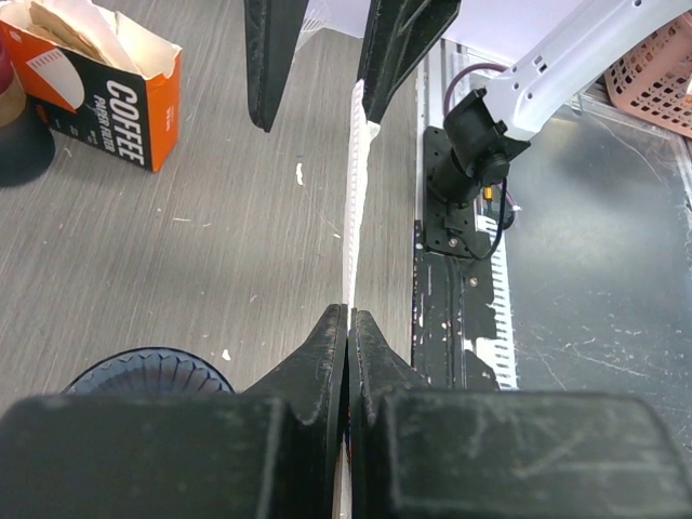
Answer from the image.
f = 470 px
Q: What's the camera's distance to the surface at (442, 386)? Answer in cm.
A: That's 50.0 centimetres.
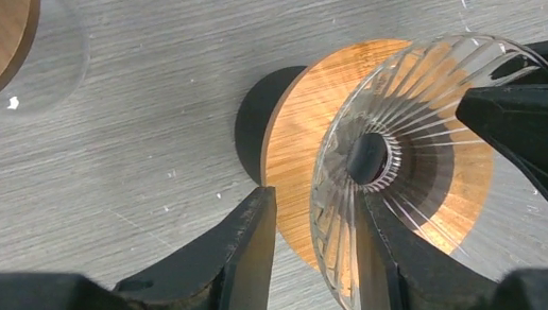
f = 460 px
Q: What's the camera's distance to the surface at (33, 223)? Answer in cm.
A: That's 29.6 centimetres.
